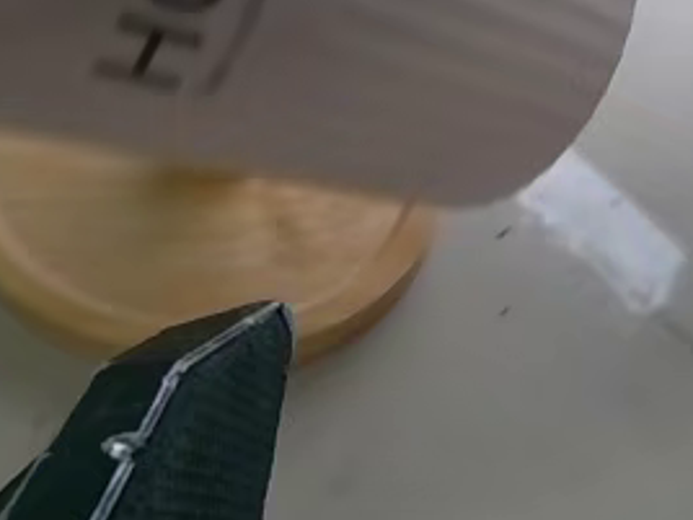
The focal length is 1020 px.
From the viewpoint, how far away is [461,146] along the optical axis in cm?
17.1

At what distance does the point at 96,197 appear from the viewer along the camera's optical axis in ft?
0.825

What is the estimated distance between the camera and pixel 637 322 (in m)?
0.260

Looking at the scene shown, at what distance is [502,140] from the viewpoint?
0.568 feet

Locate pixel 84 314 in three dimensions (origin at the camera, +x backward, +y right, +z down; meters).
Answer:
(-0.233, -0.055, 0.011)

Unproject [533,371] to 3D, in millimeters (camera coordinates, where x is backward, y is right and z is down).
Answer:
(-249, 46, 27)

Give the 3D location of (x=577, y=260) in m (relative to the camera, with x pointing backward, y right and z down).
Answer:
(-0.269, 0.062, 0.000)

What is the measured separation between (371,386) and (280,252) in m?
0.039

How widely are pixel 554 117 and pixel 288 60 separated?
0.052m

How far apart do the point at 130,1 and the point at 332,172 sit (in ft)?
0.162

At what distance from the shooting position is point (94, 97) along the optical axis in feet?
0.466

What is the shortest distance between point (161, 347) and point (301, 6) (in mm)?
67

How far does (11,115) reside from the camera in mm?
143

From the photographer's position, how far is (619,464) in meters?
0.236

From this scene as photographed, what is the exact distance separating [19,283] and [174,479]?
0.558 feet

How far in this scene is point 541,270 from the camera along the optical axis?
0.873 ft

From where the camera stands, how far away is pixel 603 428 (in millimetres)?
241
